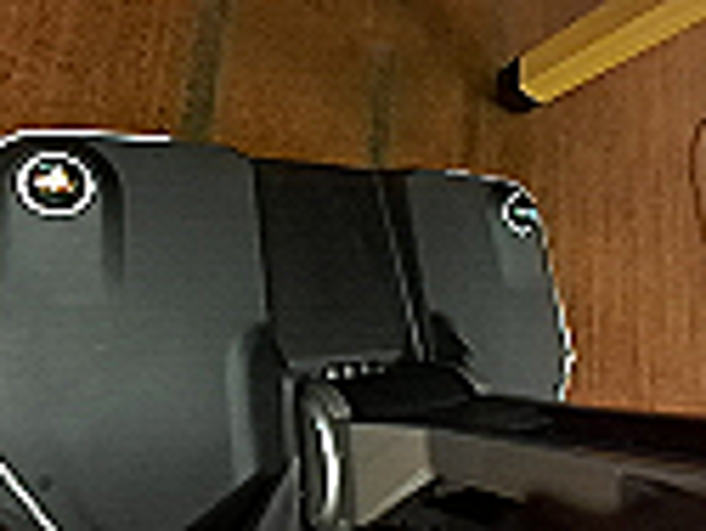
Let me know the depth of point (273, 279). Round it. Don't use digits.

fifty-three centimetres

is the camera less than 40 centimetres away from point (160, 132)

no

How much distance separates the camera from point (601, 454)? Round it. Don't use digits.

twenty-two centimetres

Relative to the camera, is point (511, 409) farther off than point (516, 307)?

no

